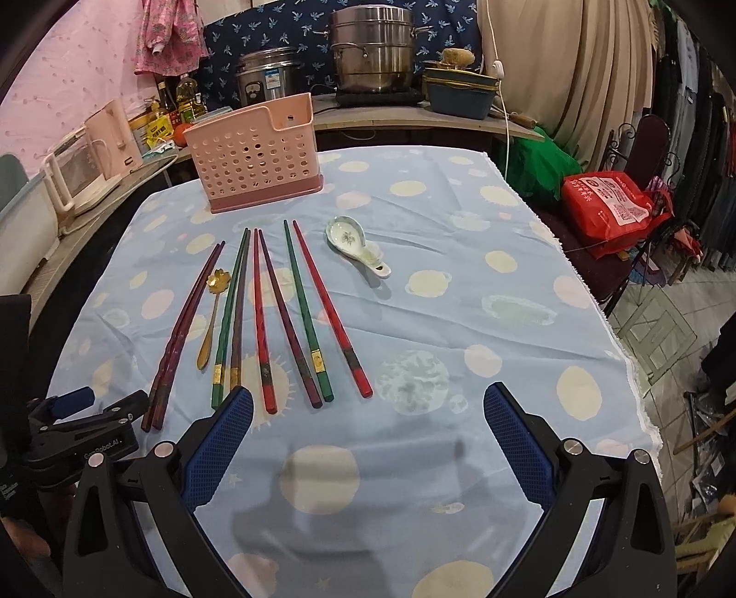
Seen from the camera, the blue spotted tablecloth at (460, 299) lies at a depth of 241 mm.
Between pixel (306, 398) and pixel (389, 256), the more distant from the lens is pixel (389, 256).
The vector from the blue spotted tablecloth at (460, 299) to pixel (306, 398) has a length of 151 mm.
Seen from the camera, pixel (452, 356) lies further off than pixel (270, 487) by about 57 mm.
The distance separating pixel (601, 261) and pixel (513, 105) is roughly 721 mm.
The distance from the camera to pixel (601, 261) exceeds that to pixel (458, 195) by 322 mm.
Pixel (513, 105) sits 840 mm from the camera.
